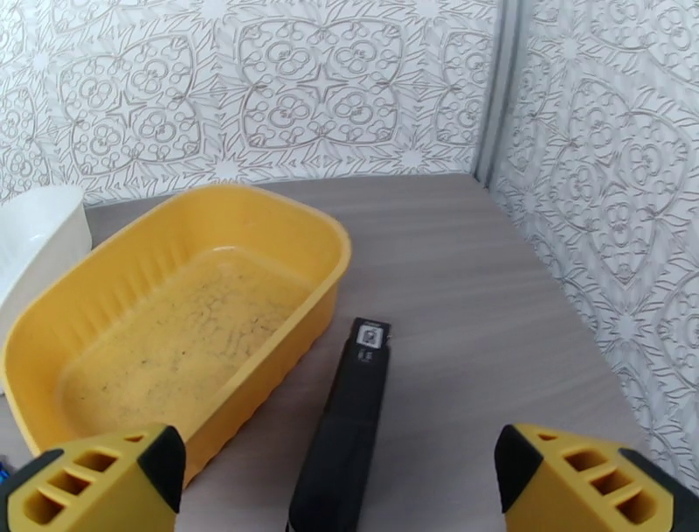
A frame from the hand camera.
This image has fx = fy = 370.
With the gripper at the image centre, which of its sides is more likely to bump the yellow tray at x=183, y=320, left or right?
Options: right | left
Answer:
left
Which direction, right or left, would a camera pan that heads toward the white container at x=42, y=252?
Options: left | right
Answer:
left
